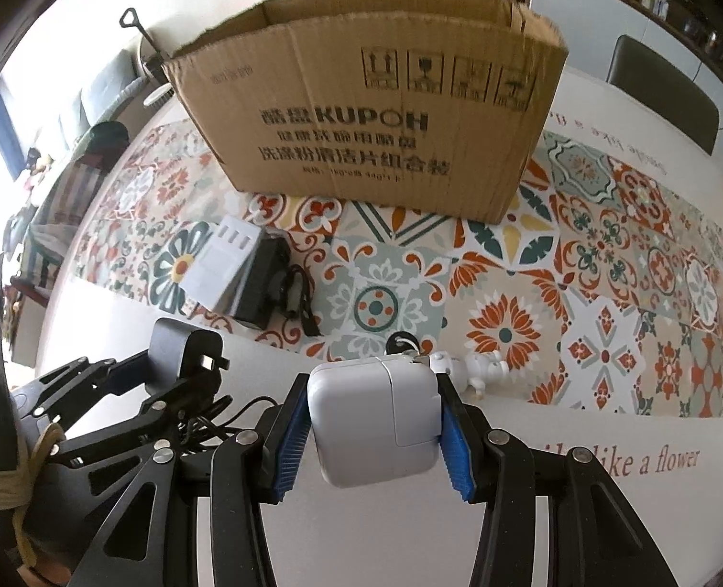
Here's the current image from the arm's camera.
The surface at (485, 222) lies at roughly 214mm from the camera.
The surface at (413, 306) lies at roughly 198mm from the camera.
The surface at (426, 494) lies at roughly 152mm from the camera.
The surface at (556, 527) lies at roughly 44mm from the camera.
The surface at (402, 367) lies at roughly 93mm from the camera.
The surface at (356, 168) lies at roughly 191mm from the camera.
